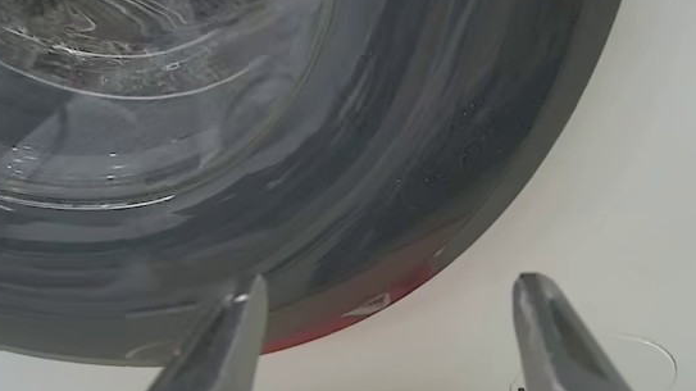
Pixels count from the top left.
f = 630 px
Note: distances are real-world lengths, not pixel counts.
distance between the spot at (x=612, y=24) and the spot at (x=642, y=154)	8.5 centimeters
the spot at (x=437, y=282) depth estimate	36.4 centimeters
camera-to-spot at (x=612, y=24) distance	25.2 centimeters
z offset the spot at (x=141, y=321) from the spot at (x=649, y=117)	7.0 centimeters
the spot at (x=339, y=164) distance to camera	31.4 centimeters
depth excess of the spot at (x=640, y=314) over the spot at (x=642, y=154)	6.1 centimeters
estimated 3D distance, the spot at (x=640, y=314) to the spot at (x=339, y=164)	21.2 centimeters
